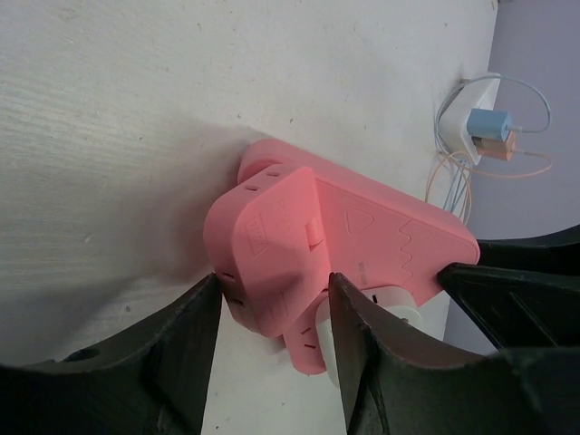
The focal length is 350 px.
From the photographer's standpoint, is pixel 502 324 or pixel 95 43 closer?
pixel 95 43

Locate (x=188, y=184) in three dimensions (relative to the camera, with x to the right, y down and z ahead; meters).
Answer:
(-0.050, -0.017, 0.163)

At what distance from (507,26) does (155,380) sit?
0.879 m

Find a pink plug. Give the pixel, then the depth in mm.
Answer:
(267, 245), 136 mm

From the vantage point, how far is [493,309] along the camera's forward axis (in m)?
0.188

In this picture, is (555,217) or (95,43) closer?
(95,43)

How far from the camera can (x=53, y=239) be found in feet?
0.400

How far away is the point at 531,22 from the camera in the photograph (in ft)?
2.215

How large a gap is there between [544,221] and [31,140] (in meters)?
0.757

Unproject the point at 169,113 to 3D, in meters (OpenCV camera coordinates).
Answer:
(-0.054, -0.046, 0.151)

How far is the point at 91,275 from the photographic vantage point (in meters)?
0.134

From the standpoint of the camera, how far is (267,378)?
234 millimetres

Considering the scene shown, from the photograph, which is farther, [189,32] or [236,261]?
[189,32]

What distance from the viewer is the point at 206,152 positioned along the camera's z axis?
16.9 centimetres

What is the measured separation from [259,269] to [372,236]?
66mm

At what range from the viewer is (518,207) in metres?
0.666

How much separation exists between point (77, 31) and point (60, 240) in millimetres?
72

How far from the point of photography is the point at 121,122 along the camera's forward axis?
0.135 meters
